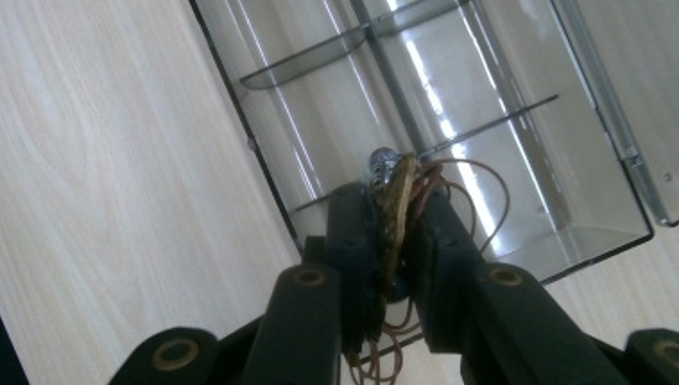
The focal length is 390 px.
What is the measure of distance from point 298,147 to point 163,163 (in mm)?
65

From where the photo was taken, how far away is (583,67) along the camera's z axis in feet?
0.58

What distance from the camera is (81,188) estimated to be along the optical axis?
19.0 centimetres

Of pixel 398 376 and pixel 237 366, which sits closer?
pixel 237 366

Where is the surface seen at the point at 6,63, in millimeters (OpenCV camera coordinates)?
(-161, -62, 189)

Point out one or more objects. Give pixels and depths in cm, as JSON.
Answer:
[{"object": "box", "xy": [468, 108], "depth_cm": 18.2}, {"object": "open lid", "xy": [676, 81], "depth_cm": 18.0}]

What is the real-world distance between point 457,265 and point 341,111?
12.2cm

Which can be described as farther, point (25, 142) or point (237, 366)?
point (25, 142)

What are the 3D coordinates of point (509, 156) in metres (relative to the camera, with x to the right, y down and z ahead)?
(0.081, -0.017, 0.183)

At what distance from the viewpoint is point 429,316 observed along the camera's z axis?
3.19 inches

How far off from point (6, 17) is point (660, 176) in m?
0.32

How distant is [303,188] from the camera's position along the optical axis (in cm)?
18.7

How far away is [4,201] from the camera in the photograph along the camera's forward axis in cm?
19.1

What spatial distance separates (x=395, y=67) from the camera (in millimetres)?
183

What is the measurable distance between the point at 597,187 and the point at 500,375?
6.24 inches

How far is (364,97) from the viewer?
0.604 ft

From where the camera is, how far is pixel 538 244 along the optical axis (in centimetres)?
18.4
